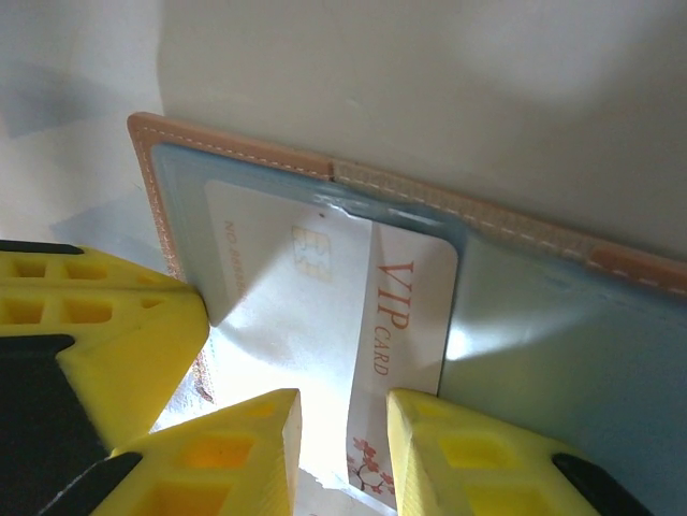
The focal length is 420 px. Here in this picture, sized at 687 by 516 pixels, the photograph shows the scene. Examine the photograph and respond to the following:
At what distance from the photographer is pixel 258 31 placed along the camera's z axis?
7.7 centimetres

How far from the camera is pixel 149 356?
3.96 inches

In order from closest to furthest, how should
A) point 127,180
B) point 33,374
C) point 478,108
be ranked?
point 478,108
point 33,374
point 127,180

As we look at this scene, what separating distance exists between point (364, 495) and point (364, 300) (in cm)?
7.1

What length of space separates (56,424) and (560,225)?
0.339 feet

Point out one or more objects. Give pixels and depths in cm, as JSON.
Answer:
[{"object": "white card", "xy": [321, 281], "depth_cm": 9.0}]

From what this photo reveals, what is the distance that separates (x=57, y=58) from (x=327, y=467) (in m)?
0.14

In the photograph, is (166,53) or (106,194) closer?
(166,53)

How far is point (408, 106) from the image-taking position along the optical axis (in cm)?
6.7

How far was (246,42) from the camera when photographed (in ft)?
0.26

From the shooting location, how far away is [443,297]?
0.07m

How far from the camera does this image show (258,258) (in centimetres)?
9.8

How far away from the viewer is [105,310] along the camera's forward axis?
0.334ft

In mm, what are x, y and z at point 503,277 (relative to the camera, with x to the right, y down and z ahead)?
(26, 3, 67)

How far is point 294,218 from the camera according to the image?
0.09 m

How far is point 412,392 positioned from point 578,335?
3.4 cm

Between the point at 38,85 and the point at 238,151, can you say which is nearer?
the point at 238,151

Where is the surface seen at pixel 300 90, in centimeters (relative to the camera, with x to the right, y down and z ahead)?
(-0.8, -3.1, 7.8)
